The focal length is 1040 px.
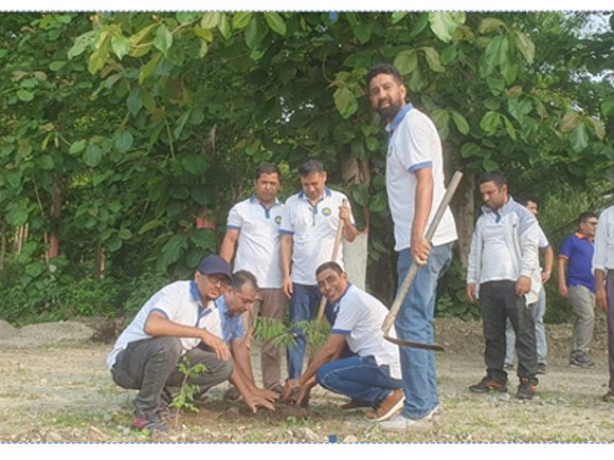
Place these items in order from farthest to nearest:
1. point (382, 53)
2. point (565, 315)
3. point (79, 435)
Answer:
point (565, 315)
point (382, 53)
point (79, 435)

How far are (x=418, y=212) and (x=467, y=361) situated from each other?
6.84 ft

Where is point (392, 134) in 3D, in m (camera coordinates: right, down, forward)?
(0.33, -0.37, 4.08)

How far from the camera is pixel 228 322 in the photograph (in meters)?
4.30

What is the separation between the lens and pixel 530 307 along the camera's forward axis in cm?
530

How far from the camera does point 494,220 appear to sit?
5257 mm

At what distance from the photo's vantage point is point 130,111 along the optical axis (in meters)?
5.20

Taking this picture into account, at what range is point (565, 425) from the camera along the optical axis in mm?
4320

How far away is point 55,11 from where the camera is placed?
5.12 m

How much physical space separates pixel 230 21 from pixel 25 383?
217 centimetres

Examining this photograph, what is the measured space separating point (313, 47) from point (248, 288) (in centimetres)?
151

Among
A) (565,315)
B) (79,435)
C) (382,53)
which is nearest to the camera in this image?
(79,435)

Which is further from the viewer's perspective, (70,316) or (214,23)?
(70,316)

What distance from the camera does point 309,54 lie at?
5.15 m

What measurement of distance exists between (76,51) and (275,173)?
1.06 meters

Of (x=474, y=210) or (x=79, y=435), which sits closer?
(x=79, y=435)

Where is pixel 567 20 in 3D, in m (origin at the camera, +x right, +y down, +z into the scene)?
(1.24, -0.99, 4.91)

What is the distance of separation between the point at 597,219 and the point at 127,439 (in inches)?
100

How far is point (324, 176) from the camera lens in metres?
4.83

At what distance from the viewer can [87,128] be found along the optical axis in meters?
5.39

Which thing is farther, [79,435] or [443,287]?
[443,287]

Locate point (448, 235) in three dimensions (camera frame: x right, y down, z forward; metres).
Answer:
(0.55, 0.02, 4.04)

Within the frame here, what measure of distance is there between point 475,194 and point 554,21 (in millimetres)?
924
